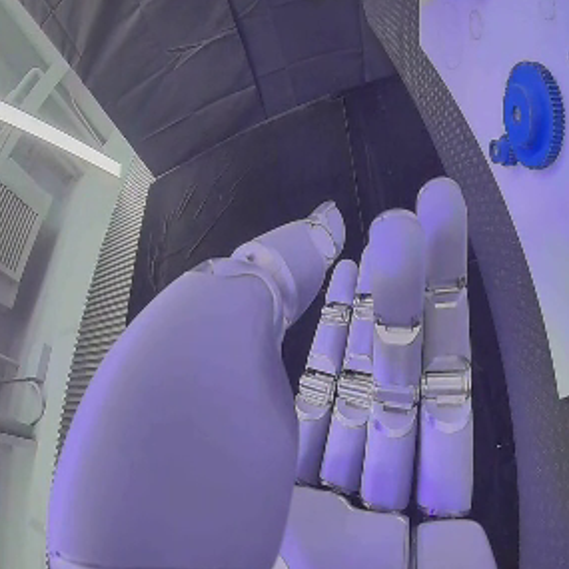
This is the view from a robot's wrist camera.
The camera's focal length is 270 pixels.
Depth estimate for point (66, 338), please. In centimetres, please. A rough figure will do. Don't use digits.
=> one hundred eleven centimetres
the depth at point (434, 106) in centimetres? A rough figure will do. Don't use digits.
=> thirty-one centimetres
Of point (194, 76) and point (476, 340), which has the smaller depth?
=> point (476, 340)
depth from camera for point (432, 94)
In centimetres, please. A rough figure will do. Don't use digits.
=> thirty-one centimetres
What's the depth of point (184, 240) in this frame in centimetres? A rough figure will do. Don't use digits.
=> one hundred six centimetres
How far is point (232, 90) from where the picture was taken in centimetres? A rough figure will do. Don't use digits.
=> one hundred eight centimetres
